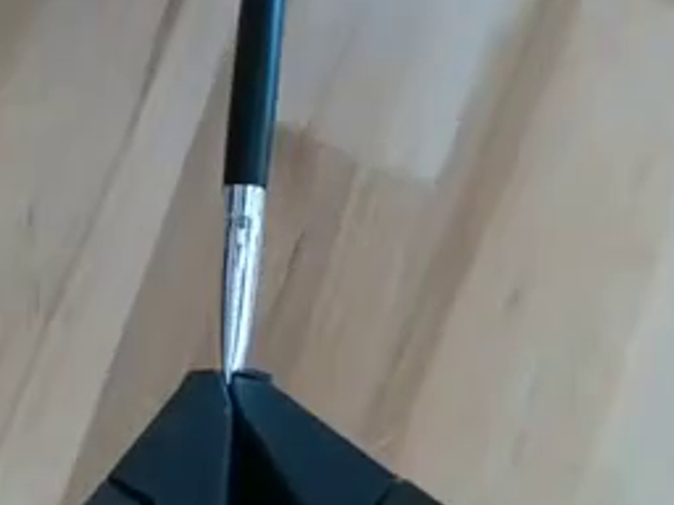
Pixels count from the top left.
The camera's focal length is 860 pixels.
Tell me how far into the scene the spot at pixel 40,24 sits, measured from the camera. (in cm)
14.0
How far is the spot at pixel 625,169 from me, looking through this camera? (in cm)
17.1
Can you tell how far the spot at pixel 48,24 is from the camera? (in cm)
14.0
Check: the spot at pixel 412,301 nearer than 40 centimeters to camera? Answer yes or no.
Yes
